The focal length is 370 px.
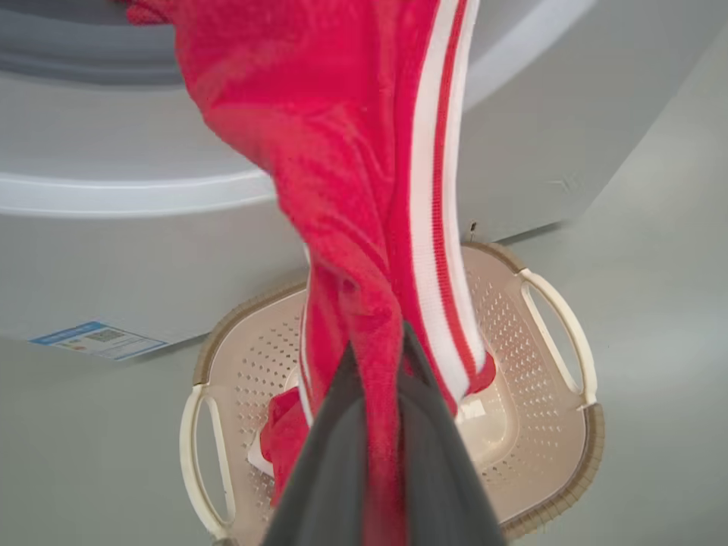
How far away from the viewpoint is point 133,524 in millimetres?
357

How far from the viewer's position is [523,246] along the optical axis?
0.480 metres

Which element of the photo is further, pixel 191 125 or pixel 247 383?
pixel 247 383

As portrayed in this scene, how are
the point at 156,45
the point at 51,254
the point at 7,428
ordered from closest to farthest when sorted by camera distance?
the point at 156,45
the point at 51,254
the point at 7,428

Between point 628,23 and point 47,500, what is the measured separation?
61.2 cm

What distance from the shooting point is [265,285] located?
14.19 inches

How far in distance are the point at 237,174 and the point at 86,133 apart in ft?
0.267

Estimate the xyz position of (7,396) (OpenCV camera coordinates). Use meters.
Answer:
(-0.378, 0.132, 0.396)

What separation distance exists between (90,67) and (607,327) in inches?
21.08

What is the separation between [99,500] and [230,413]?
193 millimetres

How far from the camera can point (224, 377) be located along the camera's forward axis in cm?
31.7

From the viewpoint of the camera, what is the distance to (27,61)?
0.549 ft

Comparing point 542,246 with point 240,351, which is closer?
point 240,351

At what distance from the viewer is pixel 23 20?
0.498 ft

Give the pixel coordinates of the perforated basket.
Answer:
[550, 410]

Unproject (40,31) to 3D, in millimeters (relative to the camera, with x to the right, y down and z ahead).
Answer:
(-133, -100, 157)

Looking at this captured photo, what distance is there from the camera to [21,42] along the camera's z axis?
0.160 meters

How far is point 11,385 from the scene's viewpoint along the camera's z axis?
40.0cm
